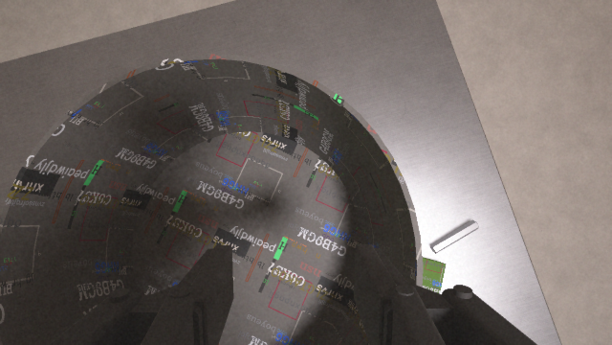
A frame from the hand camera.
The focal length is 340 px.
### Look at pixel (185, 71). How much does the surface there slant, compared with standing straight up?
1 deg

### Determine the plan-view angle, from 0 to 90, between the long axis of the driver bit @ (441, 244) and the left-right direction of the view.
29 deg

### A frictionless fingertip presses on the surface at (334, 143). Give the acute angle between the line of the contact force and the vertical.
83 deg

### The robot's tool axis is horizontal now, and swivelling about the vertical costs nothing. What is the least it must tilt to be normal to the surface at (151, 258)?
90 deg

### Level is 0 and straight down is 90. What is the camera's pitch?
82 deg

